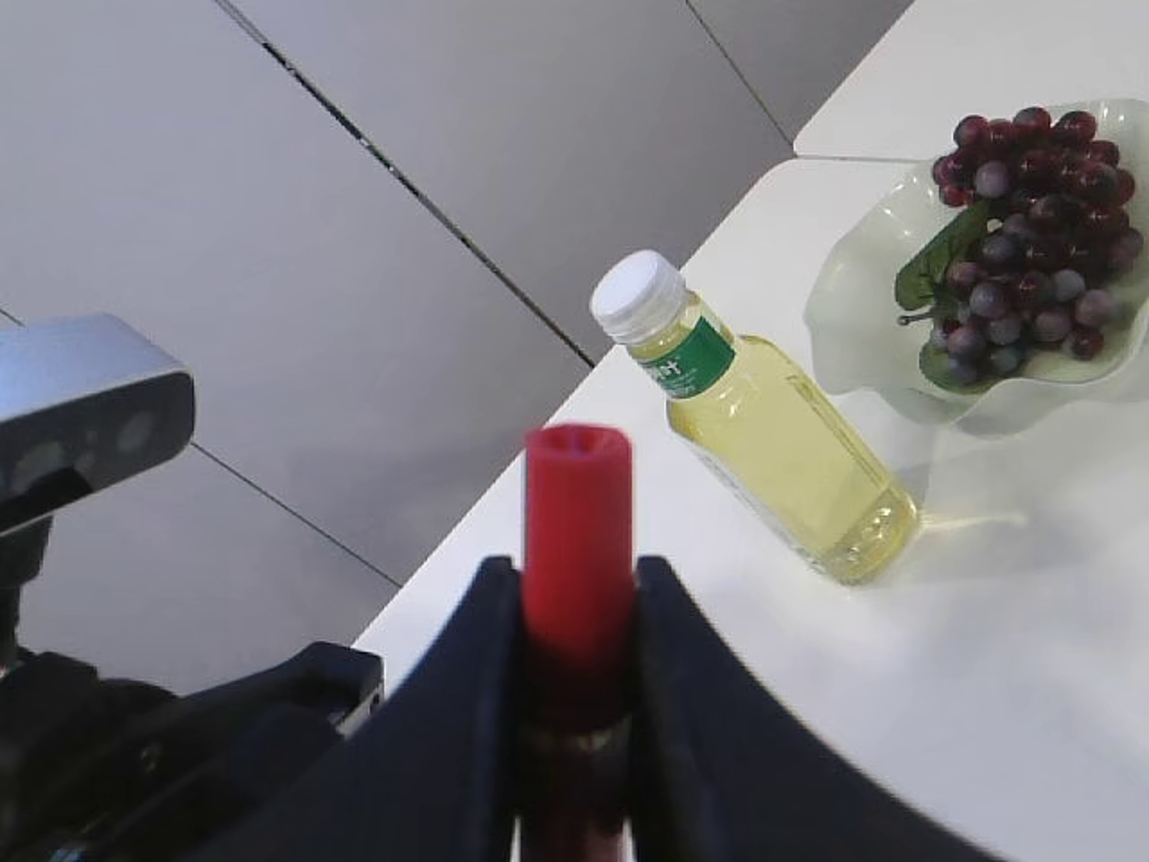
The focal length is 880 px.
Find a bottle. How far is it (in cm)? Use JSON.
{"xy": [772, 422], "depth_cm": 40.8}
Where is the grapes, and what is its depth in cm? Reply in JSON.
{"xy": [1015, 216], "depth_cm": 46.7}
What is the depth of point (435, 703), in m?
0.082
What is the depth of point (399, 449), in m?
1.158
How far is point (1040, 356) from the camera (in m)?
0.465
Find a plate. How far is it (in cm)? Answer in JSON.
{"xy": [862, 306], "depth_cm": 54.1}
